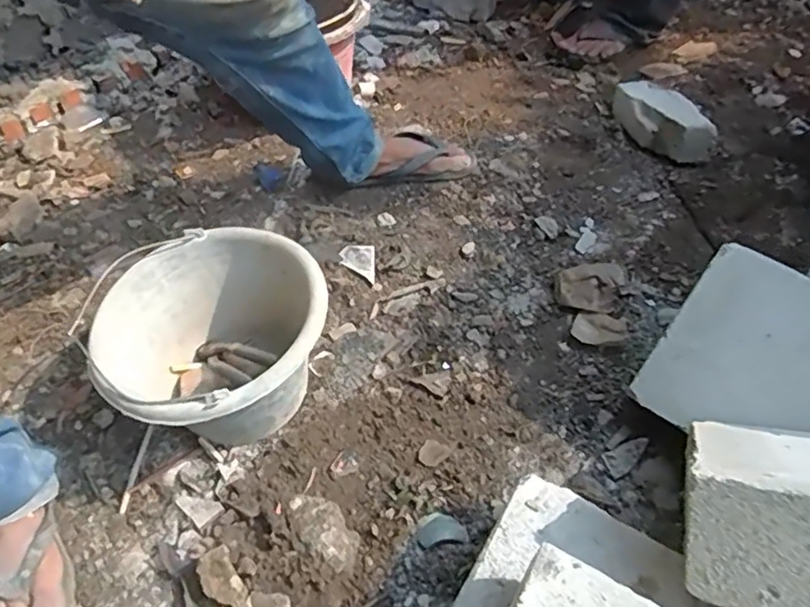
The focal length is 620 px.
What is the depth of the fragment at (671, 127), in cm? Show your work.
Opposite edges: (612, 99), (715, 144)
Real size ≈ 21.0 cm
Apparent size = sqrt((715 - 612)^2 + (144 - 99)^2) = 112 px
Distance = focal length * real size / apparent size = 620 * 21.0 / 112 = 116.2 cm
